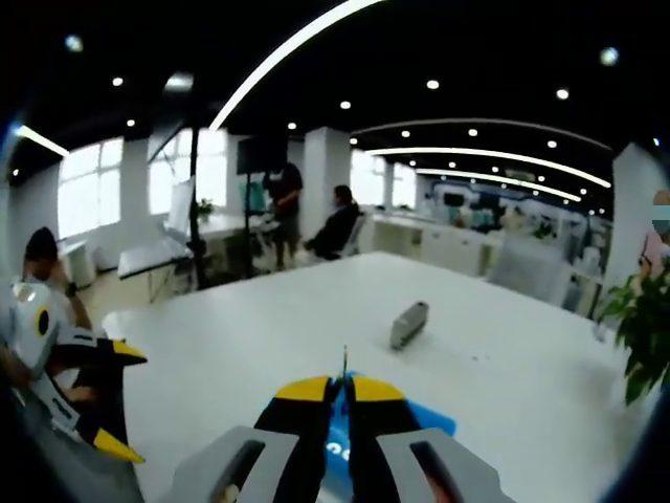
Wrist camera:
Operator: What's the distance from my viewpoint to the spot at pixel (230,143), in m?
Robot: 3.36 m
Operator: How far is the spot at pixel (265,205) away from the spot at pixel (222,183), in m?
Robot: 2.66 m
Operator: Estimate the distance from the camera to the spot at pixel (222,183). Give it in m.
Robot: 3.53 m
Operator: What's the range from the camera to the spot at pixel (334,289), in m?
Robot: 0.70 m
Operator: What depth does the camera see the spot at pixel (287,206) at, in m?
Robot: 2.38 m
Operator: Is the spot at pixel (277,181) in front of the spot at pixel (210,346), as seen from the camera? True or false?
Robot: False
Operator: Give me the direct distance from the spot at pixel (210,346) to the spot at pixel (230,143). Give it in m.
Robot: 4.27 m
